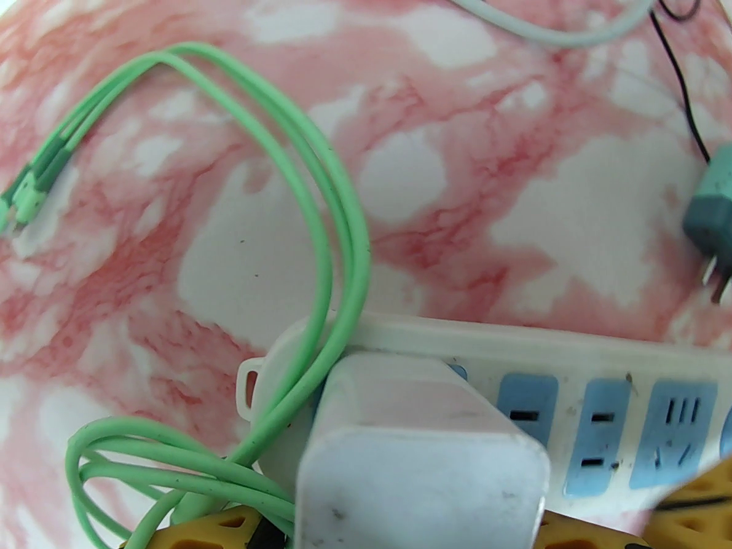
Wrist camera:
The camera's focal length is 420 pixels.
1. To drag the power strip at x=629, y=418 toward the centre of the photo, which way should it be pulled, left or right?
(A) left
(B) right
A
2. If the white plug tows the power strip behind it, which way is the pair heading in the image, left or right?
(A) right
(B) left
B
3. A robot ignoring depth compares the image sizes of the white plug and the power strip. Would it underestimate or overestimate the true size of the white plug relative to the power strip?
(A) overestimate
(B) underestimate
A
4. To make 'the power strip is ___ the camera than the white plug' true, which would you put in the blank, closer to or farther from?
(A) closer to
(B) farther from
B
